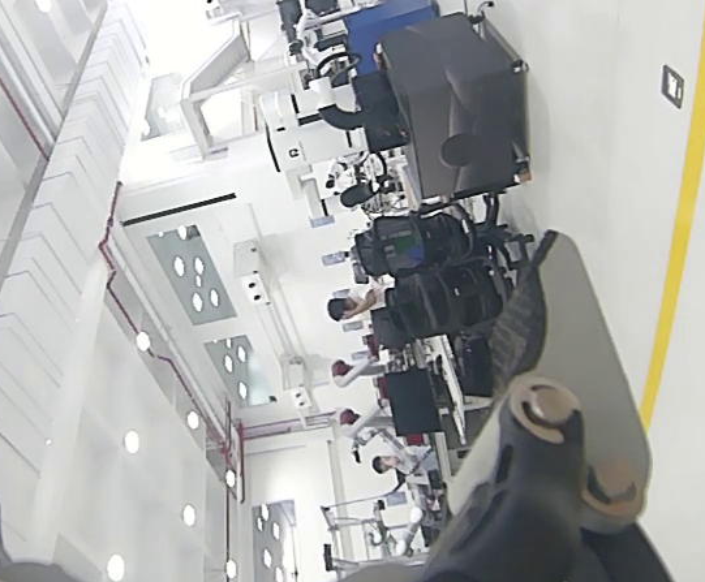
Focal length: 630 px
1. What distance is the point at (262, 466) from the camera at, in feet? Format: JSON
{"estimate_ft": 27.0}
2. Using depth, how far is the point at (219, 451) from the point at (157, 12), in feet? Format: JSON
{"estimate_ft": 18.4}
3. checking depth order, the point at (193, 225) or the point at (203, 404) nearer the camera? Format: JSON
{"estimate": "point at (193, 225)"}
4. When you look at this picture and think about how far things are from the camera, which would you say is nearer, the point at (157, 12) or the point at (219, 451)? Format: JSON
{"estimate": "point at (157, 12)"}
5. I want to know how far the point at (21, 97) is from the camera. Measure in feet. Format: JSON
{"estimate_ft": 18.8}
6. The point at (231, 457) from the point at (203, 404), distance, in feet? Format: JSON
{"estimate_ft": 2.6}
